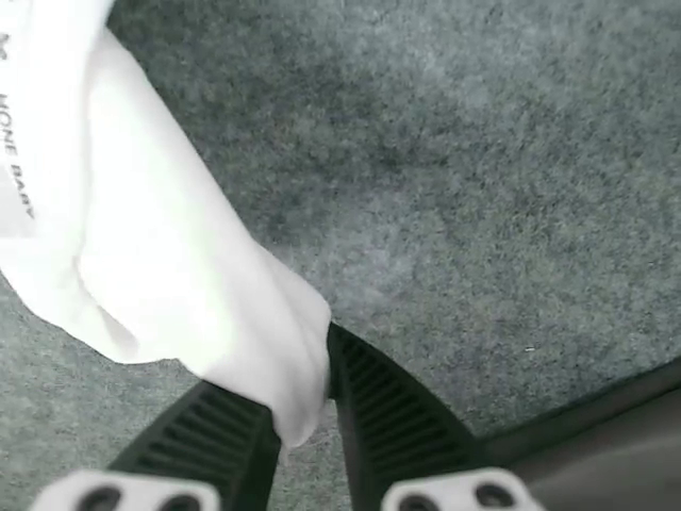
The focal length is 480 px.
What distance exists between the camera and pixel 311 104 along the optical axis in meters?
0.16

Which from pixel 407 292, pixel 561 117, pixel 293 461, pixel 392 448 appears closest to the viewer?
pixel 392 448

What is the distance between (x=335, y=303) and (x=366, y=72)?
0.284 feet

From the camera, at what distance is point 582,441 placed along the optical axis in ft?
0.64

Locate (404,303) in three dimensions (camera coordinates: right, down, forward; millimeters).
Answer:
(22, 19, 191)

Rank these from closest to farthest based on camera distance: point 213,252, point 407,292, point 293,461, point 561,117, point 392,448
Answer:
point 392,448, point 213,252, point 561,117, point 407,292, point 293,461

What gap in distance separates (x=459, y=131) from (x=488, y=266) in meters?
0.05

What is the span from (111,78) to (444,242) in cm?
12.2

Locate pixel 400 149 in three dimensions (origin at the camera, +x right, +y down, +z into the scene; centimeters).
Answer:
(1.8, -3.7, 16.9)

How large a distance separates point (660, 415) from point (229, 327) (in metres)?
0.18

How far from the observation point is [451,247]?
0.18 meters

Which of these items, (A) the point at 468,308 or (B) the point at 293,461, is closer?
(A) the point at 468,308

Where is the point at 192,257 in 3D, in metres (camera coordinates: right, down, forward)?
(-0.035, 0.000, 0.107)

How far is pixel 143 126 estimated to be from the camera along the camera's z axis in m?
0.10

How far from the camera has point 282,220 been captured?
0.583ft

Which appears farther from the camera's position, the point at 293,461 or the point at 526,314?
the point at 293,461

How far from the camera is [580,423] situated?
0.20 metres

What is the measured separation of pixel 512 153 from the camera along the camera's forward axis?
17.0cm

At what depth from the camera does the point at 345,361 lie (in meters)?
0.12

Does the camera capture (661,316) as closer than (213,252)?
No

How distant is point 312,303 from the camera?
12.7 cm

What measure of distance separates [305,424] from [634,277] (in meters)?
0.15
